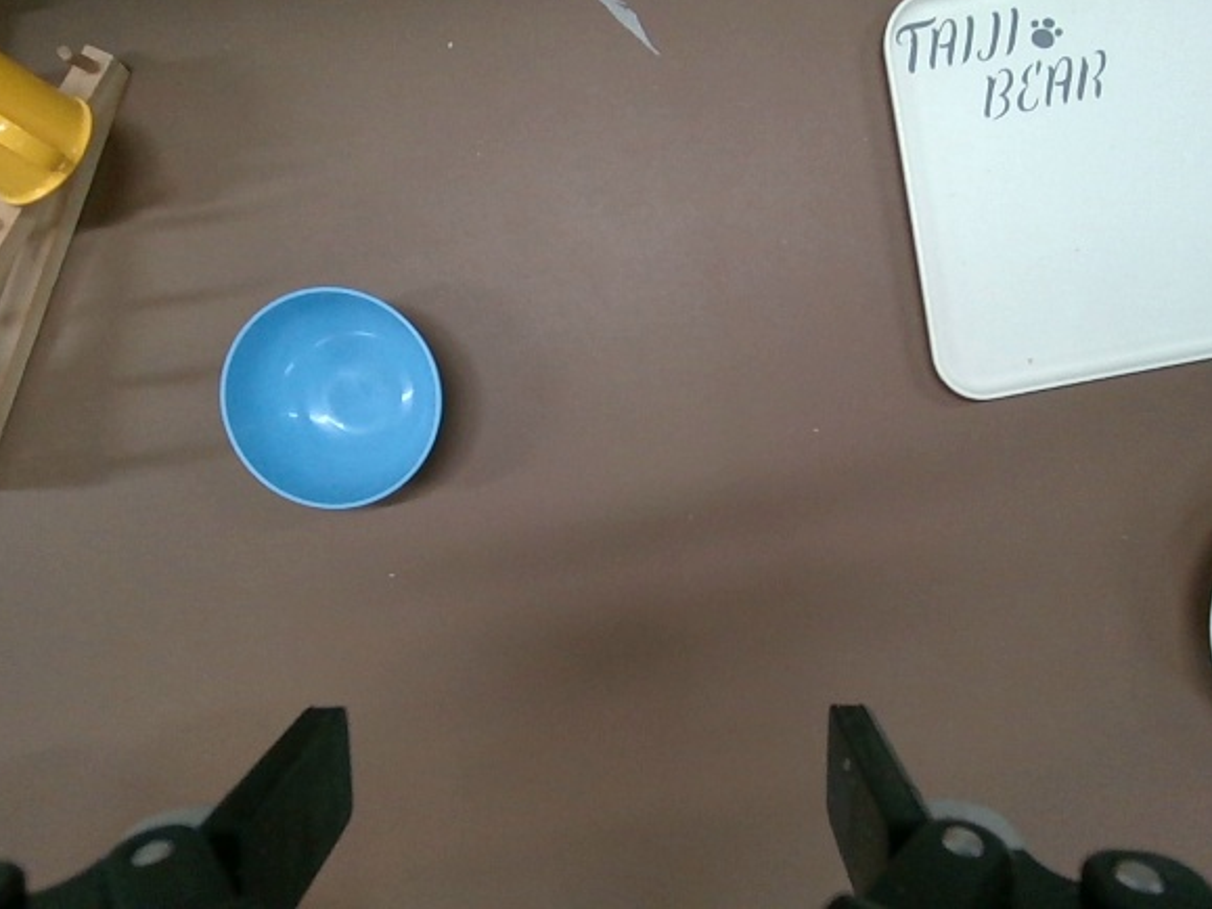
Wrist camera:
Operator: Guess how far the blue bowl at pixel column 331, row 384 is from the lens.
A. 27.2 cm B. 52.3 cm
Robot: B
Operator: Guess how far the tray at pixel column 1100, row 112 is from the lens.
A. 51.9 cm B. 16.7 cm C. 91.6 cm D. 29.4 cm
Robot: A
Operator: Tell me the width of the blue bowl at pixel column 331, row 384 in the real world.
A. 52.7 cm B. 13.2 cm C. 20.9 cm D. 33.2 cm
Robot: B
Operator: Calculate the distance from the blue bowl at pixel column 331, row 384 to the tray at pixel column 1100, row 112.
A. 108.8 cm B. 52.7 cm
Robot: B
